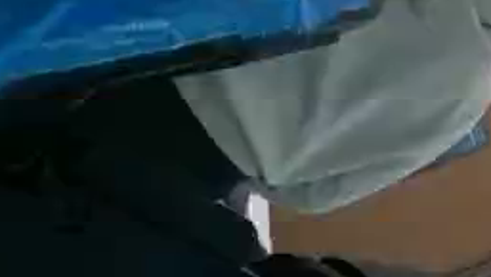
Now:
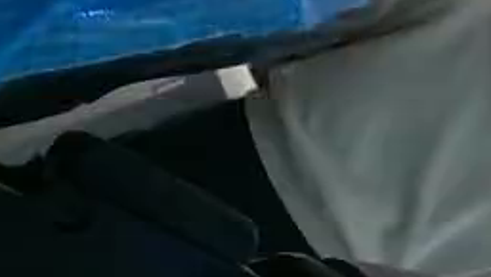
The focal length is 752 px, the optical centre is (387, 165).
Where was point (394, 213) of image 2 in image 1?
[292, 103]
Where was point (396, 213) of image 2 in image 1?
[294, 103]
